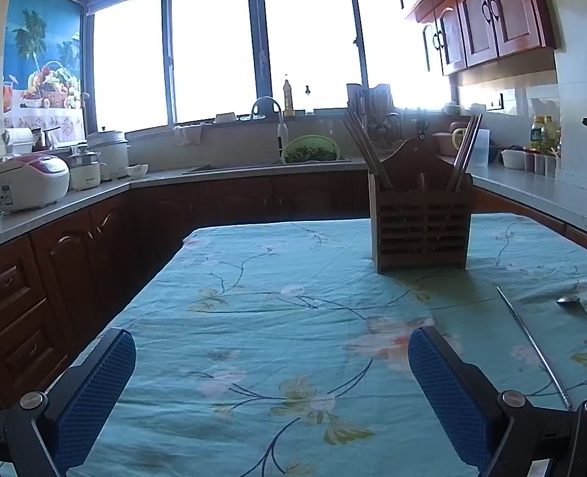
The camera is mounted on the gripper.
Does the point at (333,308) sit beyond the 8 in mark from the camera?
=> Yes
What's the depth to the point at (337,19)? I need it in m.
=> That's 1.856 m.
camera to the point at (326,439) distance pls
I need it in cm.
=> Its depth is about 16.2 cm.
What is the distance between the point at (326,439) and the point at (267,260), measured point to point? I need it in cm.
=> Roughly 31.3 cm in a straight line.
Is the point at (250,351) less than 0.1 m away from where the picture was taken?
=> No
